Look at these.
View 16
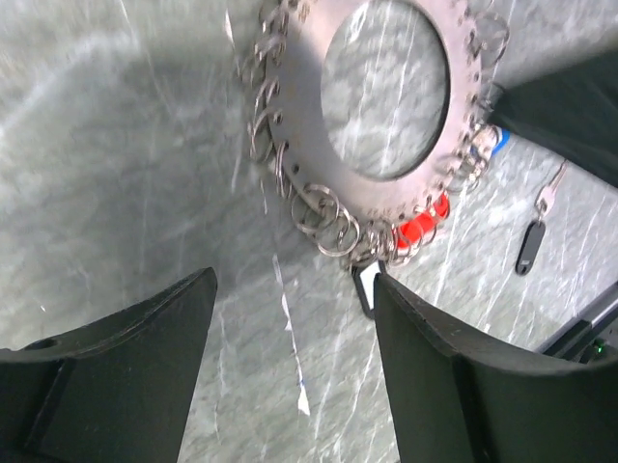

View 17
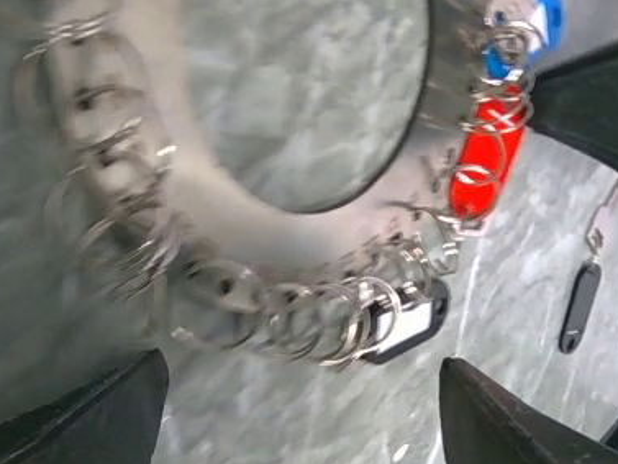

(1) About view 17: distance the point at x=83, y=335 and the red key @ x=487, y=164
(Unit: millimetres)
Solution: 147 millimeters
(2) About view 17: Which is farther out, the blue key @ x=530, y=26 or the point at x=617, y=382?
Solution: the point at x=617, y=382
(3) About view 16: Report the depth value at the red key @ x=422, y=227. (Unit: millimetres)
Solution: 232 millimeters
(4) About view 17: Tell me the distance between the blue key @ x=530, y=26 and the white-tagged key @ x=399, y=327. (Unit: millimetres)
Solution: 114 millimeters
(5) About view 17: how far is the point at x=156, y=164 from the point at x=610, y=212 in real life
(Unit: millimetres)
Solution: 259 millimeters
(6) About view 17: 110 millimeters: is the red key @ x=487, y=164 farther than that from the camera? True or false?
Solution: true
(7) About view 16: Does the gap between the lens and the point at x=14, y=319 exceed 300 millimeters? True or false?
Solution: false
